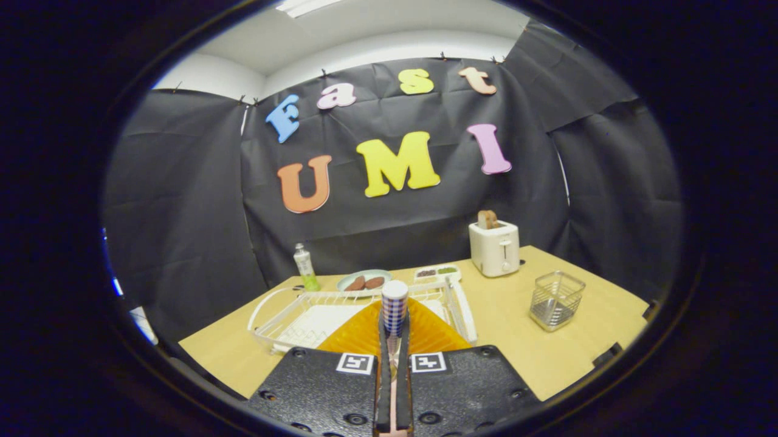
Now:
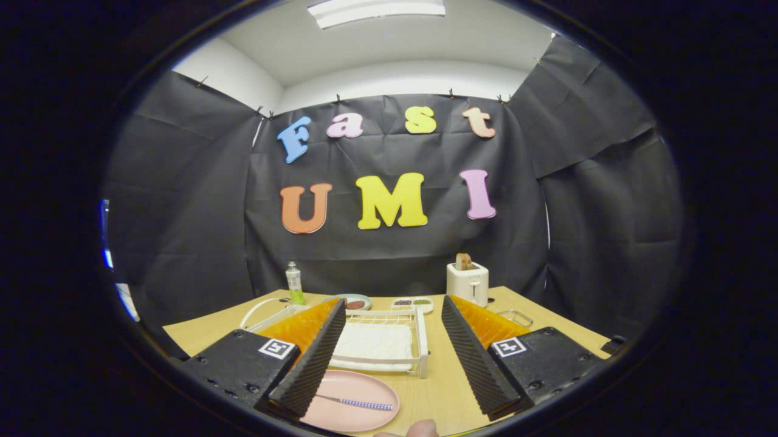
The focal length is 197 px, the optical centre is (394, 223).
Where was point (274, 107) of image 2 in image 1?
[257, 94]
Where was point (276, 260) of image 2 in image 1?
[284, 245]
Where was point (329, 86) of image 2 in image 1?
[312, 66]
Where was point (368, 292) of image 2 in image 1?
[386, 266]
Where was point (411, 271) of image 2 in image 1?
[431, 237]
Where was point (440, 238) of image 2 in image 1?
[456, 196]
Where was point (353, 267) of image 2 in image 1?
[367, 240]
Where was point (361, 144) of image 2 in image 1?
[356, 110]
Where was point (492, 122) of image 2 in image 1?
[490, 80]
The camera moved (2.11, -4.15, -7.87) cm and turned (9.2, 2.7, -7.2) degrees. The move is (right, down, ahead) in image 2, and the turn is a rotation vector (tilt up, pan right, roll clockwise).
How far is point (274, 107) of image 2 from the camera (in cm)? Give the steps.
Same point in image 1: (257, 94)
Lens distortion: too large to triangulate
Estimated depth: about 109.1 cm
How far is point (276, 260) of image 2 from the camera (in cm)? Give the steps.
Same point in image 1: (284, 245)
Lens distortion: too large to triangulate
Estimated depth: about 93.5 cm
